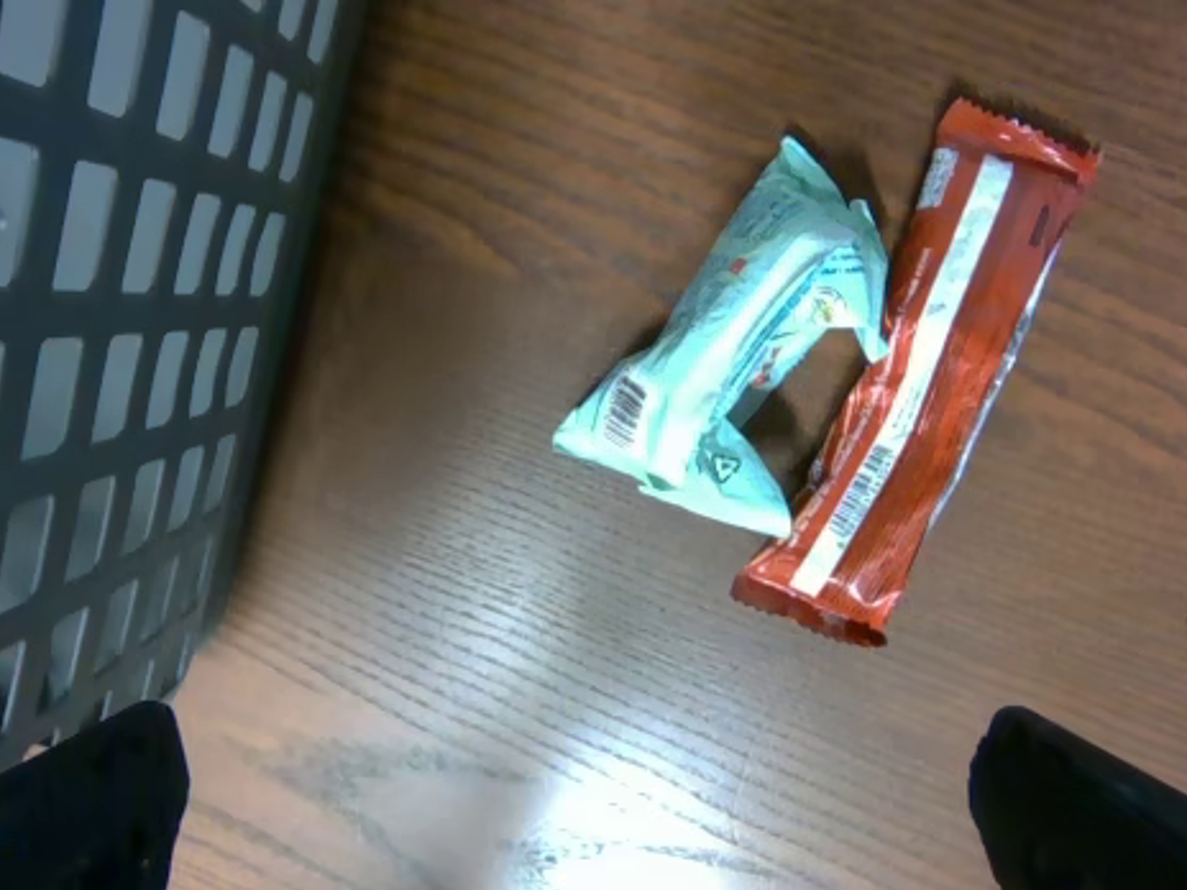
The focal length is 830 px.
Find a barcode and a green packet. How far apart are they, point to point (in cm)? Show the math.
Barcode: pixel (625, 395), depth ~ 26.1 cm
Green packet: pixel (789, 280), depth ~ 23.9 cm
Difference in the image plane ~ 5.5 cm
Depth difference = 26.1 - 23.9 = 2.2 cm
Total distance = sqrt(difference in the image plane**2 + depth difference**2) = sqrt(5.5**2 + 2.2**2) = 5.9 cm
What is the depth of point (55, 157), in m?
0.149
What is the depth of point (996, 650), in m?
0.290
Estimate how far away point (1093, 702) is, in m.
0.287
